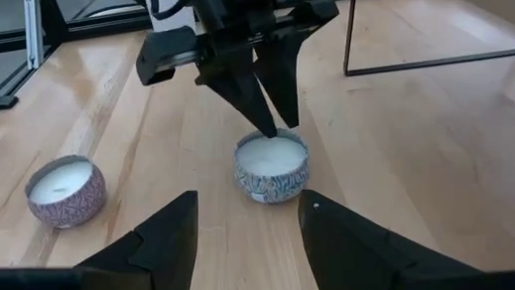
quick one: in the image, would the black holder at column 514, row 52 go down or up to get to the white candle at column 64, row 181?
down
Hey, is the black holder at column 514, row 52 off to the right of your fingertips? (yes/no)
yes
which way should the gripper go, right or left, to line up with the white candle?
left
